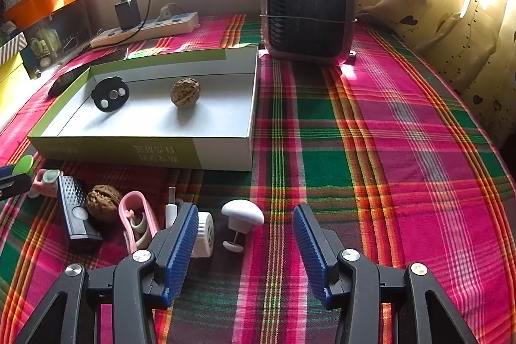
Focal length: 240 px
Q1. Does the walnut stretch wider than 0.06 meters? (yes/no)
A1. no

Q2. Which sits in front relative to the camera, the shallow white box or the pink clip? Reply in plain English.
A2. The pink clip, I think.

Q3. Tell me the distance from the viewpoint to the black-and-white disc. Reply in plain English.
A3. I'd estimate 0.241 meters.

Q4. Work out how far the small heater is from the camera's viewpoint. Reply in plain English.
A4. Roughly 0.240 meters from the viewpoint.

